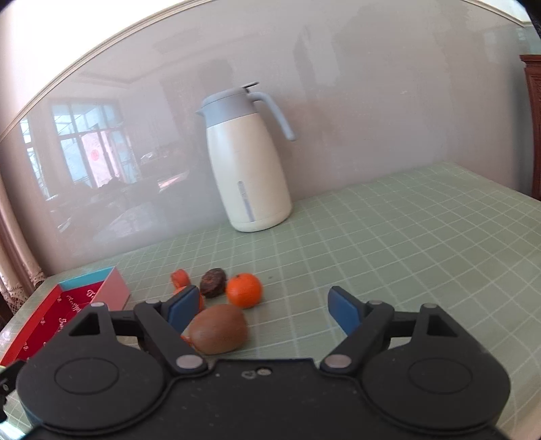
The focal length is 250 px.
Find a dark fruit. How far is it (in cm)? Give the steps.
Position in the image: (213, 281)
Edges: (213, 268), (213, 297)
Size in pixels = 297 - 268 = 29 px
Real size ~ 3.8 cm
Distance from the camera = focal length * real size / size in pixels = 250 * 3.8 / 29 = 32.8 cm
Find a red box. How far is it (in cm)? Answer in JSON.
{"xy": [106, 286], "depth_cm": 31.1}
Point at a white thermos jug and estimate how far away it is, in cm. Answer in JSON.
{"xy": [249, 173], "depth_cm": 41.9}
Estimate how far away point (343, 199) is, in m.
0.477
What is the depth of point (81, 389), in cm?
3.7
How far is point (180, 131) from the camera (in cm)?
50.0
